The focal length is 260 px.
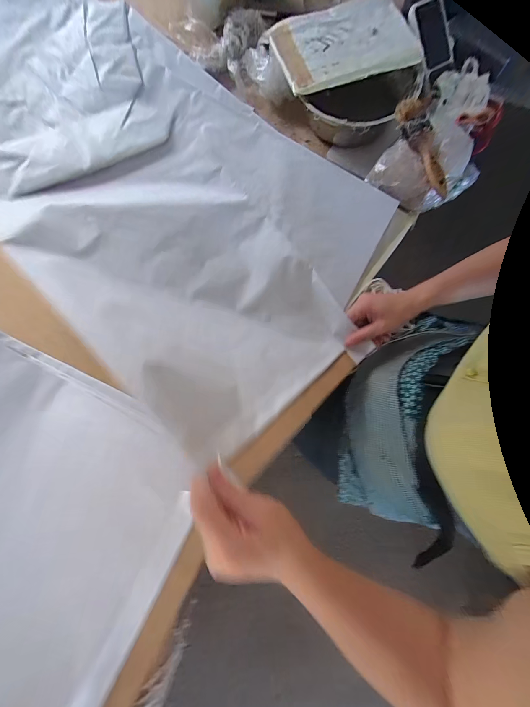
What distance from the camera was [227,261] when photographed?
41.4 centimetres

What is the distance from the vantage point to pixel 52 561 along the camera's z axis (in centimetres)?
32.2

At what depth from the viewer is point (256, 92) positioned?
1.834 feet

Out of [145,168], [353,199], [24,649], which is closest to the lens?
[24,649]

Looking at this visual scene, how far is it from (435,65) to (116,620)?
1069mm

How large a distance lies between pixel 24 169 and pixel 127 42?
30.7cm

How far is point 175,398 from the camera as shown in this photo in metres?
0.251

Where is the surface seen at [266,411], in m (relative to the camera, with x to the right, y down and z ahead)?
(0.002, 0.069, 0.305)

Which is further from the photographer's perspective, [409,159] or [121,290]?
[409,159]

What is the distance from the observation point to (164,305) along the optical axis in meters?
0.352

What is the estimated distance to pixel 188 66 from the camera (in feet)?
1.565

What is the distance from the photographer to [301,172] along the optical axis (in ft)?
1.570

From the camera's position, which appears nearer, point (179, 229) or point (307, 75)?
point (179, 229)

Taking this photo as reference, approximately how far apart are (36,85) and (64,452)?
63.2 centimetres

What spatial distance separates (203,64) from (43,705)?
3.438 feet

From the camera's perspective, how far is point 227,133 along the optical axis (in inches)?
18.54

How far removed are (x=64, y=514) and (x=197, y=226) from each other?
0.446 metres

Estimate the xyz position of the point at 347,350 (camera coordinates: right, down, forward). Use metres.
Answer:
(0.139, -0.005, 0.434)

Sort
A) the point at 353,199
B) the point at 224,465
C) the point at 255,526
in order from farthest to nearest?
the point at 353,199 → the point at 224,465 → the point at 255,526

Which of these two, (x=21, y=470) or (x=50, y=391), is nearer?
(x=21, y=470)

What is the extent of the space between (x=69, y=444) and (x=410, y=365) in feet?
1.657

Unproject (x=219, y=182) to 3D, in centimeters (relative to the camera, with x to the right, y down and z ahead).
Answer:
(-8.1, -30.3, 45.8)

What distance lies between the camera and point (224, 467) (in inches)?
9.56
